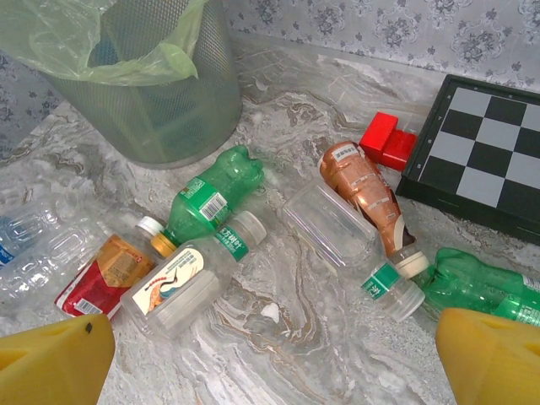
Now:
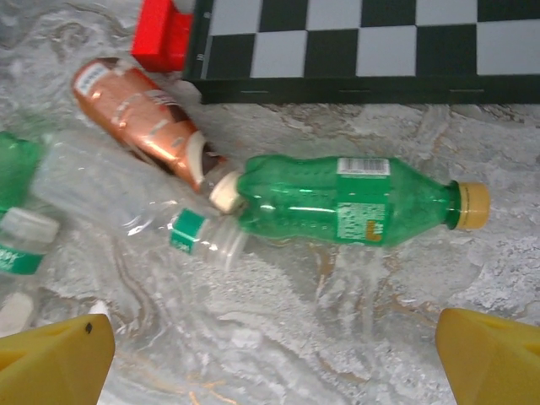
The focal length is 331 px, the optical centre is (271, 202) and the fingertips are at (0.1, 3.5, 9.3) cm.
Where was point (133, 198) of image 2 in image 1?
[355, 242]
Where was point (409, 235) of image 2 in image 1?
out of view
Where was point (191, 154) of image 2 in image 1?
[397, 229]
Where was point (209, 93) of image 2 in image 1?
[410, 190]
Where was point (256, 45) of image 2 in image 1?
[463, 174]
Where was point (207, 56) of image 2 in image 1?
[423, 167]
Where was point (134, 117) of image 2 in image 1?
[368, 188]
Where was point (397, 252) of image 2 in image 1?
out of view
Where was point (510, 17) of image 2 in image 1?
out of view
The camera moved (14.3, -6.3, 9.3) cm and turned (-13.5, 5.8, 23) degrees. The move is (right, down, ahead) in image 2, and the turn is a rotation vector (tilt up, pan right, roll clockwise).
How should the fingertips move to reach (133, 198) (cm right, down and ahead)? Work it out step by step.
Same point in image 1: (355, 242)
Lens distortion: small
Without the rotation = (355, 242) rotated by (13.5, -5.8, -23) degrees = (315, 137)
Parallax in x = 315 - 133 = 182 px
Pixels from centre = 315 - 271 = 44 px
Depth = (focal length * move right - pixels from centre * move ahead) / parallax = (331 * 14.3 - 44 * 9.3) / 182 = (4733.3 - 409.2) / 182 = 4324.1 / 182 = 23.8 cm
Right of the camera = (x - centre x) * depth / focal length = (133 - 271) * 23.8 / 331 = -9.9 cm
Down from the camera = (y - centre y) * depth / focal length = (198 - 202) * 23.8 / 331 = -0.3 cm
Offset = (right, down, depth) - fingertips = (-9.9, -0.3, 23.8) - (0.1, 3.5, 9.3) = (-10.0, -3.8, 14.5) cm
Between the fingers? no
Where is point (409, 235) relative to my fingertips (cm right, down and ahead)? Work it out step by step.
Same point in image 1: out of view, so can't triangulate
Estimated depth ~ 21.0 cm
Right of the camera = (x - centre x) * depth / focal length = (409 - 271) * 21.0 / 331 = 8.8 cm
Down from the camera = (y - centre y) * depth / focal length = (235 - 202) * 21.0 / 331 = 2.1 cm
Offset = (right, down, depth) - fingertips = (8.8, 2.1, 21.0) - (0.1, 3.5, 9.3) = (8.7, -1.4, 11.7) cm
Between the fingers? no
